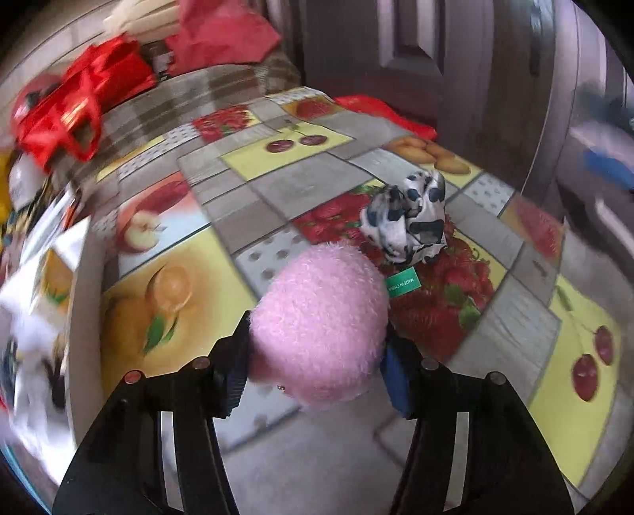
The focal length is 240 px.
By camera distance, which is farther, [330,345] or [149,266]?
[149,266]

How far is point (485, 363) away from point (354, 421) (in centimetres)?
8.5

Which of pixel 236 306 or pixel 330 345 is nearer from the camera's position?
pixel 330 345

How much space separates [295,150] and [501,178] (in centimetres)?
39.6

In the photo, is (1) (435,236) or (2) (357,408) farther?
(1) (435,236)

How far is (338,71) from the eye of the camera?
0.59 meters

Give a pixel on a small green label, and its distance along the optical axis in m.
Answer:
[401,281], 0.112 m

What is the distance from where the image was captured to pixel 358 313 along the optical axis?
8.8 cm

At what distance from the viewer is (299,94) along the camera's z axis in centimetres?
42.1

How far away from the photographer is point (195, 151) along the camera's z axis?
32.0 cm

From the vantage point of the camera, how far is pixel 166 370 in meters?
0.12

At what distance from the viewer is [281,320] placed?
9.0 centimetres

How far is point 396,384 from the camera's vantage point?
77mm

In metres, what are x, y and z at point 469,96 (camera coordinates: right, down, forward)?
(0.354, -0.370, 0.379)

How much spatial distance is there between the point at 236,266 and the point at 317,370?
0.11 m

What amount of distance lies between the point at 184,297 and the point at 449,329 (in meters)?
0.18

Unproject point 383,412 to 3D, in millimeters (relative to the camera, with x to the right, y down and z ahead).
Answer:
(35, 78, 103)

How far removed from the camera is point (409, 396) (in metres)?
0.07
